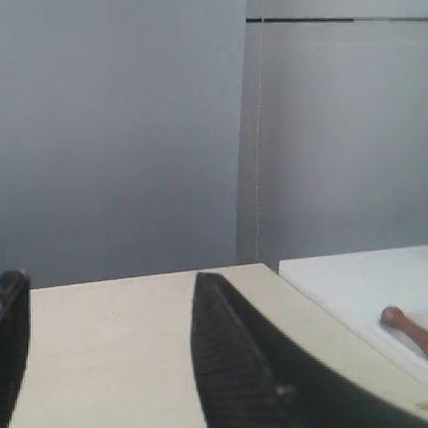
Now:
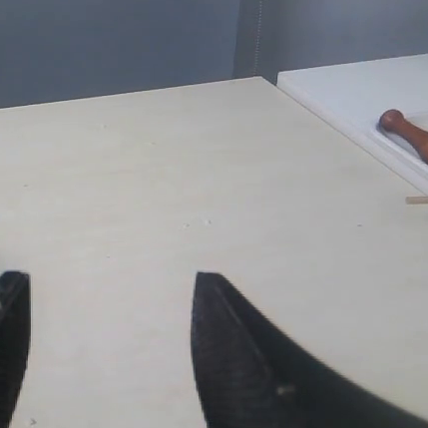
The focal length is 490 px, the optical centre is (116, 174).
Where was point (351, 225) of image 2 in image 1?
out of view
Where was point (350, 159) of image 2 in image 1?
[358, 356]
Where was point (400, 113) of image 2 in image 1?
[399, 310]
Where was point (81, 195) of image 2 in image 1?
[87, 390]
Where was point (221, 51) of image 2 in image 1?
[224, 235]
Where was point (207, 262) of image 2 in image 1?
out of view
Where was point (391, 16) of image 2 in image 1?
[381, 207]
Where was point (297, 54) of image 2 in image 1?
[296, 240]
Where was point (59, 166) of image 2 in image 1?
[66, 356]
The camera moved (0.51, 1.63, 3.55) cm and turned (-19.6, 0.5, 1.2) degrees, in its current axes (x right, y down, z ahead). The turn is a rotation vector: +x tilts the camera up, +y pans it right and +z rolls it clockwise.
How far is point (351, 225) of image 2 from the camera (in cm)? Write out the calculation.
Match in image 1: out of view, so can't triangulate
Depth ≈ 42.7 cm
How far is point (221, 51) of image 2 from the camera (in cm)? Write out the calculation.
Match in image 1: (224, 235)
Lens distortion: small
Corrected for the turn = (224, 235) rotated by (19.6, -0.5, -1.2) degrees = (221, 63)
Shift in y = 63 - 51 = 12 px
Pixels from centre = 63 - 174 = -111 px
Depth = (focal length * move down - pixels from centre * move ahead) / shift = (490 * 1.63 - (-111) * 3.55) / 12 = (798.7 - (-394.05)) / 12 = 1192.75 / 12 = 99.4 cm
